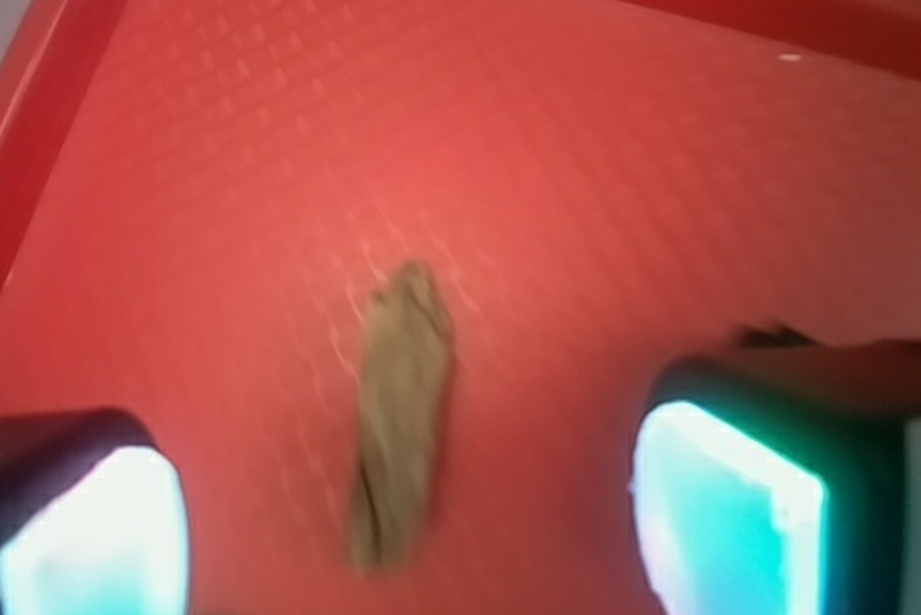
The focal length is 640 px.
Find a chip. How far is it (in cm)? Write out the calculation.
Location: (405, 411)
Edges: (384, 568), (418, 261)
Apparent size = √((418 − 384)² + (568 − 261)²) = 309 px
True size ≈ 6.9 cm
Distance from the camera = focal length × true size / apparent size = 640 × 6.9 / 309 = 14.3 cm
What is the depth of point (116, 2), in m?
0.185
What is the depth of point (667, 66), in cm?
16.3
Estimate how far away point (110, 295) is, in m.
0.165
